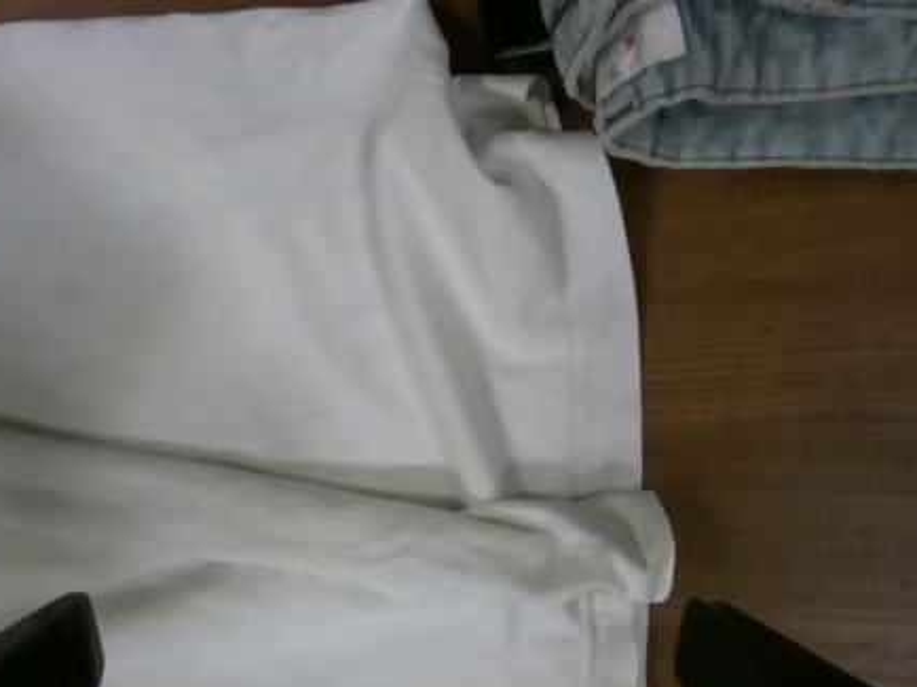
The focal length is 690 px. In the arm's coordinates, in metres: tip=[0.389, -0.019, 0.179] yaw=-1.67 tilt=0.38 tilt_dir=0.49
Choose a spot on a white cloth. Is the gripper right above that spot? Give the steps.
White cloth: at (225, 246)
Spot straight below the gripper: (506, 412)
Error right in the image ≈ -0.124 m
Error up in the image ≈ 0.068 m
Image right, in the arm's axes = (cos(yaw), sin(yaw)) = (cos(-1.67), sin(-1.67)) = (-0.099, -0.995)
Image up, in the arm's axes = (-sin(yaw), cos(yaw)) = (0.995, -0.099)
Move = error right * image right + error up * image up = -0.124 * (-0.099, -0.995) + 0.068 * (0.995, -0.099) = (0.080, 0.117) m
Target = tip + move = (0.389, -0.019) + (0.080, 0.117) = (0.469, 0.098) m
Length of the move = sqrt(0.080^2 + 0.117^2) = 0.142 m
Lined up (within 0.02 m)? 0.142 >= 0.02, so no
